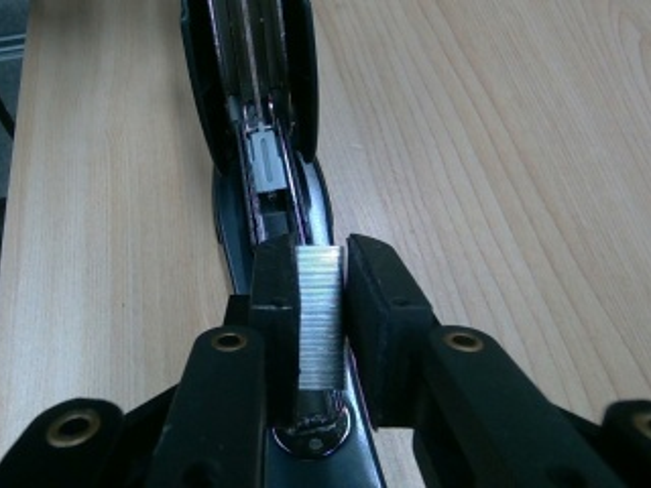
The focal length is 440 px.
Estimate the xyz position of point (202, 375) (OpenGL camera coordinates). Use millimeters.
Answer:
(-17, -18, -61)

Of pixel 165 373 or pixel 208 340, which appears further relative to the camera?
pixel 165 373

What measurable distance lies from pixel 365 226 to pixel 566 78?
14.9 centimetres

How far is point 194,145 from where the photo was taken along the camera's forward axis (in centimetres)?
22.8

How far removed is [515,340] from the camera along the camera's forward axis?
192mm

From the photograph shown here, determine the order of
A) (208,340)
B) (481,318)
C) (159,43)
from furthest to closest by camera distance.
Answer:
(159,43), (481,318), (208,340)

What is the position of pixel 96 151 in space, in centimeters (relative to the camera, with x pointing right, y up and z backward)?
(-12.1, 4.9, -22.3)

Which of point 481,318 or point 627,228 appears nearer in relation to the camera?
point 481,318

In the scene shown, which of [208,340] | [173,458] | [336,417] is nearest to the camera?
[173,458]

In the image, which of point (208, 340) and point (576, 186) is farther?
point (576, 186)

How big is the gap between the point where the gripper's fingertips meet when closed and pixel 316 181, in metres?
0.093

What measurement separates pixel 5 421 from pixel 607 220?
10.92 inches

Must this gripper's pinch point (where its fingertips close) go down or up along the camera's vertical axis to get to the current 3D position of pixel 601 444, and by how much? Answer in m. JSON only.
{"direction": "down", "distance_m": 0.020}

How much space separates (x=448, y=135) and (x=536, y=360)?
11.7 cm

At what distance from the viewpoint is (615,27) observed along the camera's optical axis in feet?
0.905

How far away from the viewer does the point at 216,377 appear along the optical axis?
61 millimetres

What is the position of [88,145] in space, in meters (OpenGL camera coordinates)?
(-0.126, 0.053, -0.225)

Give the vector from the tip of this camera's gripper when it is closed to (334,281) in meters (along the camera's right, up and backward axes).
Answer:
(0.004, -0.002, 0.012)

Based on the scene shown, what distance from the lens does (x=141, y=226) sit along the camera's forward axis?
0.675ft

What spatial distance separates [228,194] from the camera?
0.642 ft

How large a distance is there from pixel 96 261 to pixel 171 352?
5.9 cm

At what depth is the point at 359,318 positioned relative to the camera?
0.089 m

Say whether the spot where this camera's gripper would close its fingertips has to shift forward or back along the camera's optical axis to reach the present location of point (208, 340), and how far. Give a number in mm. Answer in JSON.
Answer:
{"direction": "back", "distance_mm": 44}

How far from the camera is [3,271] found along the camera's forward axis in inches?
7.54

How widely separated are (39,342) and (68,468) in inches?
6.39

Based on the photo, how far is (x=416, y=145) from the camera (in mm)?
233

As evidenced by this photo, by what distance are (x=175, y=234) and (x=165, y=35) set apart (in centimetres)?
13.9
